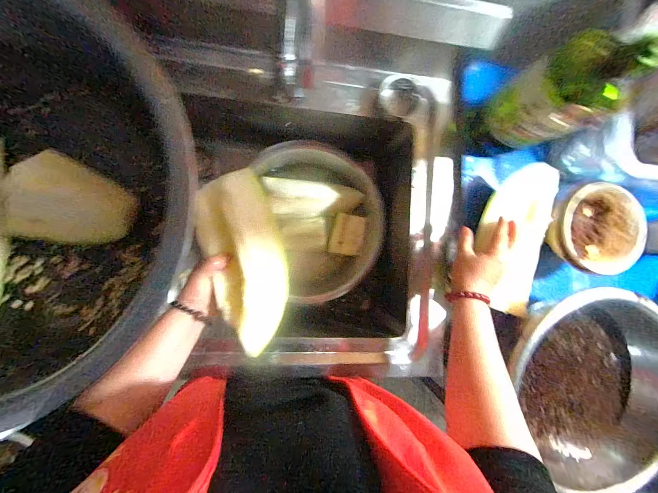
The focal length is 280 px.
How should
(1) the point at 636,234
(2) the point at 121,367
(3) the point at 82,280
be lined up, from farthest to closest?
(1) the point at 636,234 → (3) the point at 82,280 → (2) the point at 121,367

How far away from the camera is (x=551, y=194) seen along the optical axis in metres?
0.47

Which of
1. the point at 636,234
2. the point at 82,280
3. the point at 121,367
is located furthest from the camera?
the point at 636,234

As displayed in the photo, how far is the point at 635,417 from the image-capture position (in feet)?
1.67

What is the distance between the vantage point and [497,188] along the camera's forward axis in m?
0.52

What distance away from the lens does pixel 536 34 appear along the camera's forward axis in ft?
1.56

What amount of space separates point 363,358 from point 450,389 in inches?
6.83

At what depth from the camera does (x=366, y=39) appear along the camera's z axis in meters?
0.50

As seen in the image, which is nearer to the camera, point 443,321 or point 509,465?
point 509,465

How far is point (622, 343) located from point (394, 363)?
1.359 ft

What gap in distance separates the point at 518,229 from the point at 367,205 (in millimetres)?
316

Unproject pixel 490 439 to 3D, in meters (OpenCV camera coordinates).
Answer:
(0.191, 0.230, 0.337)

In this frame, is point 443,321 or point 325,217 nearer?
point 443,321

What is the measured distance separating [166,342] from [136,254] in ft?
0.51

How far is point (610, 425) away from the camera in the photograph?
19.69 inches

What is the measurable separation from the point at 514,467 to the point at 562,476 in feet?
0.92

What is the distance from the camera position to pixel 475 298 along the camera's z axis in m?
0.41

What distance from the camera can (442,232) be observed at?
1.767 ft

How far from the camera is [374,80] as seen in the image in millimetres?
514

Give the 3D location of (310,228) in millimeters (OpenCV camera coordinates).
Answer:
(-45, -43, 690)

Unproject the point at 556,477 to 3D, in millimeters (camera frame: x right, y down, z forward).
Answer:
(390, 397, 487)

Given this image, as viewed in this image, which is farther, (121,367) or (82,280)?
(82,280)

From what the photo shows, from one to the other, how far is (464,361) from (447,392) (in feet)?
0.17
